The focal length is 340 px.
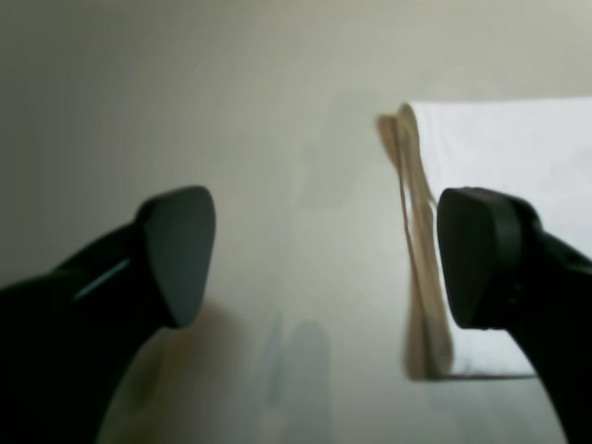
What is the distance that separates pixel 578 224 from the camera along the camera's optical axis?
22.2 centimetres

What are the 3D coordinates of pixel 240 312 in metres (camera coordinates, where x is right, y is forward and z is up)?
(-0.033, 0.207, -0.055)

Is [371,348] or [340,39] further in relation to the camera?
[340,39]

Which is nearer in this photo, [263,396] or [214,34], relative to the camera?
[263,396]

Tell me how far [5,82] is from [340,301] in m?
0.284

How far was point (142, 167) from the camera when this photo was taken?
0.245 metres

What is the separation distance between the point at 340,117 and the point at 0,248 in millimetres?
233

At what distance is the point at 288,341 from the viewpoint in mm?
199

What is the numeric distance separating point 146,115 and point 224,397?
0.658 feet

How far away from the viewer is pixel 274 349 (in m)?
0.198

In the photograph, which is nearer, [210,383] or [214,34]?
[210,383]

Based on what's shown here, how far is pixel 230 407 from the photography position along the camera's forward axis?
18.9 cm

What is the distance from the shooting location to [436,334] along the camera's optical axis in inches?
7.67

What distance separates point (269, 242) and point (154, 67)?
0.168 metres

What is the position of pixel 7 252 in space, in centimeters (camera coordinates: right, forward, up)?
(-17.1, 21.8, -1.8)

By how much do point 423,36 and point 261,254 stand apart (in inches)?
8.90

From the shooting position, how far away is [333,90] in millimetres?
260

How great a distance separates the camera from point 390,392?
0.616 feet

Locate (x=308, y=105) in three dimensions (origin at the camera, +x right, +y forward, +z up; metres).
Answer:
(0.010, 0.258, 0.089)

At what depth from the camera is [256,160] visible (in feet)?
0.803

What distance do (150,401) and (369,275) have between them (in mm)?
144
